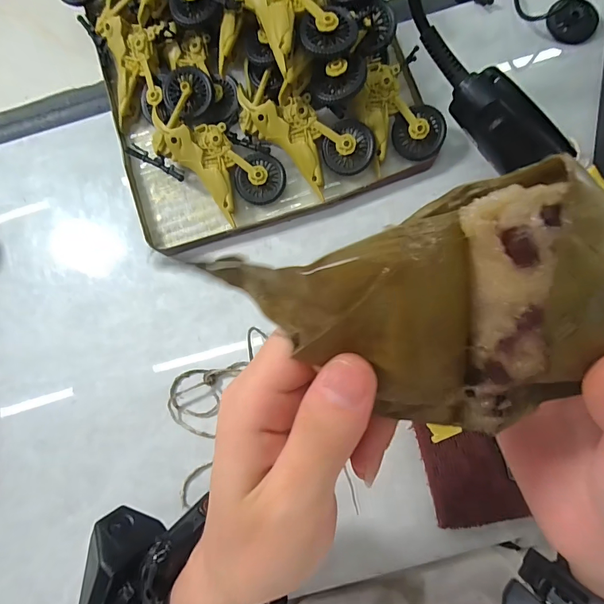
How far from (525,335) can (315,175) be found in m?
0.211

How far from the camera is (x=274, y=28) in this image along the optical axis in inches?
9.41

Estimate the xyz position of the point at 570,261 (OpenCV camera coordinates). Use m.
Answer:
(0.067, -0.010, 0.093)

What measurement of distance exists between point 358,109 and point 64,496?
359mm

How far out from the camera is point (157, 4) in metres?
0.276

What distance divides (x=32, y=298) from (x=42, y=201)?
0.274 ft

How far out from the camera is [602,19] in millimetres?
295

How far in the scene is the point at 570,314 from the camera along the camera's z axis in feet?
0.321

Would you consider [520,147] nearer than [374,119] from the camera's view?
Yes

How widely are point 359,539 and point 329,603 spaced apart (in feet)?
0.180

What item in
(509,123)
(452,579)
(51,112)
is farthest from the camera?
(51,112)

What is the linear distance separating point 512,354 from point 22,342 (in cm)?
33.6

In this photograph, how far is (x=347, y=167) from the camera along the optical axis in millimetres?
280

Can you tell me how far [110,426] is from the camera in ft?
0.919

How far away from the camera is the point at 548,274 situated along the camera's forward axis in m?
0.094

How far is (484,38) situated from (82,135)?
349mm

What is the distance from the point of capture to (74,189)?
314 mm

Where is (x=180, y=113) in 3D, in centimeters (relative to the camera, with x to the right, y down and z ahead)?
(-9.1, -14.1, 27.9)

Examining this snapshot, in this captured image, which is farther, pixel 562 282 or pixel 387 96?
pixel 387 96

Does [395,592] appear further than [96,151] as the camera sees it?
No

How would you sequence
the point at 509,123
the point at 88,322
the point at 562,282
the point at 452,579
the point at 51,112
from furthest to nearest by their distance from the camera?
the point at 51,112 > the point at 88,322 > the point at 452,579 > the point at 509,123 > the point at 562,282

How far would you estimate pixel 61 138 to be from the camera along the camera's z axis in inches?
12.81

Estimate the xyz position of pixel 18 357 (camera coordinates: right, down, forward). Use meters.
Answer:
(-0.220, 0.043, 0.289)
